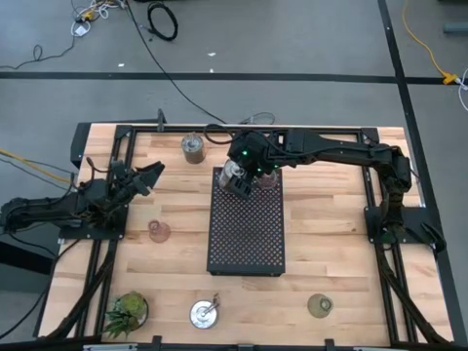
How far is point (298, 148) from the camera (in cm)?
64.2
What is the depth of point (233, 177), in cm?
76.7
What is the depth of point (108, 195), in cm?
82.4
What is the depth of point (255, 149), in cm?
67.6
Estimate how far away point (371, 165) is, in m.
0.665
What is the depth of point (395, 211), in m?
0.869
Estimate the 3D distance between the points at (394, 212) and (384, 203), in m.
0.046
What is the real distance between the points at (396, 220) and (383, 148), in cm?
33.7
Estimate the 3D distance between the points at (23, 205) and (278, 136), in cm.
72.5
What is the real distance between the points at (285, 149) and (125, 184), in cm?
47.6
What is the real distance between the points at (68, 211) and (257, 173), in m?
0.529
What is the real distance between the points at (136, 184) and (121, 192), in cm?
8.2
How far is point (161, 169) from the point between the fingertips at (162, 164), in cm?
3.8
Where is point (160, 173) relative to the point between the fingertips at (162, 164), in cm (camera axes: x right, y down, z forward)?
0.3, 2.6, -3.6
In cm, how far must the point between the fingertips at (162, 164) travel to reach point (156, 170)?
4.7
